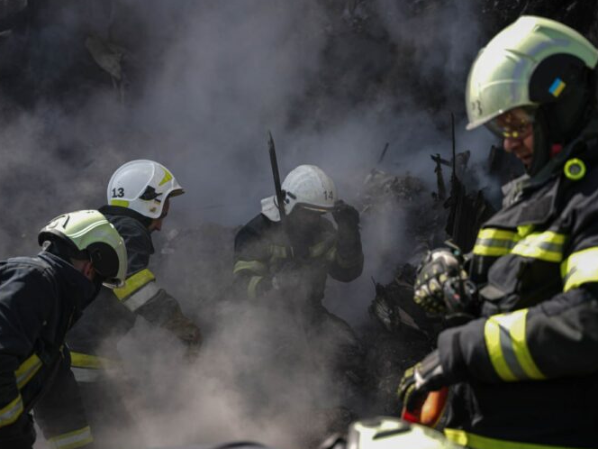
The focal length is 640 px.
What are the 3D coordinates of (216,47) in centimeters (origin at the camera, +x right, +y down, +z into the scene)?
(-134, -288, 1043)

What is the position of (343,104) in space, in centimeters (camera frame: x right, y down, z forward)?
(69, -187, 996)

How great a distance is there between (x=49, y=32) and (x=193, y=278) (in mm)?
4886

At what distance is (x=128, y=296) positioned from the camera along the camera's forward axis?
5183mm

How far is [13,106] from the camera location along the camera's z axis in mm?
10480

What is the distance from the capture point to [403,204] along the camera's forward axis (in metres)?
8.46

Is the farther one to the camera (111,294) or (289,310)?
(289,310)

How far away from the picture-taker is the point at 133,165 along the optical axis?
617 centimetres

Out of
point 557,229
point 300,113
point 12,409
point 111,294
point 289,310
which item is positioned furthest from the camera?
point 300,113

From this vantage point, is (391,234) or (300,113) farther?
(300,113)

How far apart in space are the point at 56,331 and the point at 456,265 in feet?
7.97

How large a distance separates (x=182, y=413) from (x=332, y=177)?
14.9ft

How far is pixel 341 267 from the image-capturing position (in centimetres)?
730

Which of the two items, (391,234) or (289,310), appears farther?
(391,234)

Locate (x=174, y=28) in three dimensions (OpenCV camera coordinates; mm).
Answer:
(-2092, -3287, 10773)

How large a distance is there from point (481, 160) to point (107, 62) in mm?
6269

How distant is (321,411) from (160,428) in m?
1.51

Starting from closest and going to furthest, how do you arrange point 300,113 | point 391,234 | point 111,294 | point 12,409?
point 12,409, point 111,294, point 391,234, point 300,113

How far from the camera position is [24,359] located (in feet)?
11.7

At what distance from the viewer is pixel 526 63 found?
2340 mm

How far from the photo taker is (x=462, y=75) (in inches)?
353

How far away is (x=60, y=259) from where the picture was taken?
149 inches

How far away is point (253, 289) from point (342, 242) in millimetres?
1124
